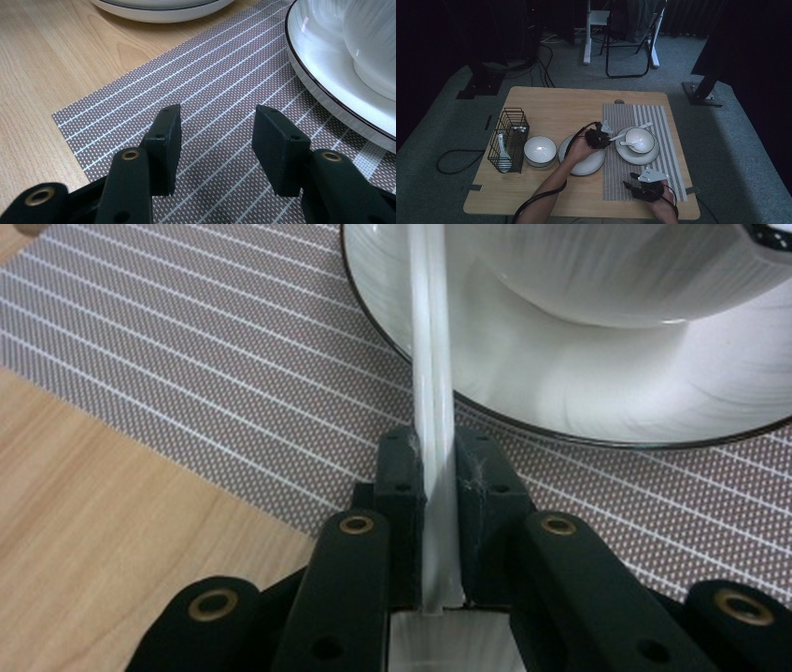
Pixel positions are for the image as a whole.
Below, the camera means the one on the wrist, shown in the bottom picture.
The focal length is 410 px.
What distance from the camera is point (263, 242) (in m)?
0.19

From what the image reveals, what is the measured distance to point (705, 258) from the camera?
0.283 feet

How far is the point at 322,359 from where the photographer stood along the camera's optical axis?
0.16 m

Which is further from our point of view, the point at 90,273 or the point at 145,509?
the point at 90,273

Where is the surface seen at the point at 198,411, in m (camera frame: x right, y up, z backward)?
(-0.075, 0.014, -0.154)

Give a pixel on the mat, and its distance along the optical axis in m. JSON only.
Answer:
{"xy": [216, 384], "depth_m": 0.159}

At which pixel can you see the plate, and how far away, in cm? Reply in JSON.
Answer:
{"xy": [560, 400], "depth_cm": 13.6}

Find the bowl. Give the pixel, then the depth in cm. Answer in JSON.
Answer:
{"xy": [605, 270], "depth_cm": 9.6}

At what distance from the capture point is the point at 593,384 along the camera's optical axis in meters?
0.14

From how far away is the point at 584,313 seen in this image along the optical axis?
4.51 inches

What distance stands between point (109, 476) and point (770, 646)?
179 mm

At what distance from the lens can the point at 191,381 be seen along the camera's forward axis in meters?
0.16

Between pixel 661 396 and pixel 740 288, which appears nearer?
pixel 740 288

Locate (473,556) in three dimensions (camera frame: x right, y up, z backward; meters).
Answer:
(0.015, -0.021, -0.077)

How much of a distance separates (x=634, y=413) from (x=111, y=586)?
178mm

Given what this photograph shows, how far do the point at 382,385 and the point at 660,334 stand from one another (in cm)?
10.2

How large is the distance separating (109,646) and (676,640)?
147mm

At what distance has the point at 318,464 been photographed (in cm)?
14.2

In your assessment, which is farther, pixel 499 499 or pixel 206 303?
pixel 206 303

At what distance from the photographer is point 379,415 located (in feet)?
0.49
